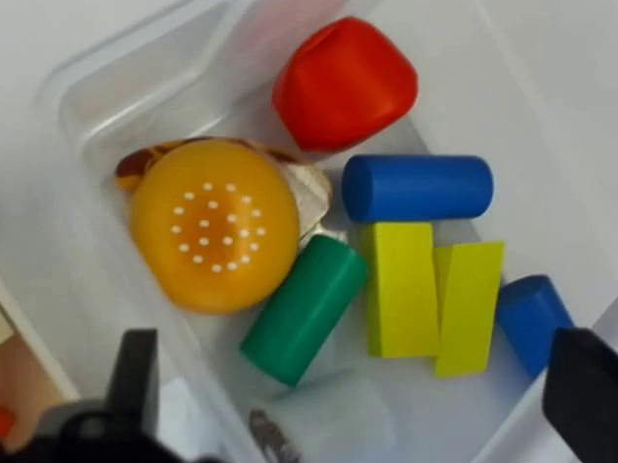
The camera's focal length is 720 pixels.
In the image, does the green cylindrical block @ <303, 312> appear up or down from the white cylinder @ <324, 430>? up
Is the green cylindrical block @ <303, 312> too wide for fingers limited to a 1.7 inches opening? no
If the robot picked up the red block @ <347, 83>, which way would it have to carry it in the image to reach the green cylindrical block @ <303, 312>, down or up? down
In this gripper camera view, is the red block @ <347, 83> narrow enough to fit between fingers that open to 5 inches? yes
